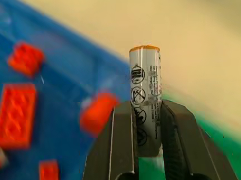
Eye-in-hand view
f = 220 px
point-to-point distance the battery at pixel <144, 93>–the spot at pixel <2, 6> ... 23 cm
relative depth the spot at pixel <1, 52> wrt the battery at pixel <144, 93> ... 16 cm
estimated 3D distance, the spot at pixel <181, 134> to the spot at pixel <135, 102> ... 3 cm
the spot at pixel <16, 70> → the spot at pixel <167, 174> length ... 22 cm
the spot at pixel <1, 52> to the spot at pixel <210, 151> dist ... 26 cm
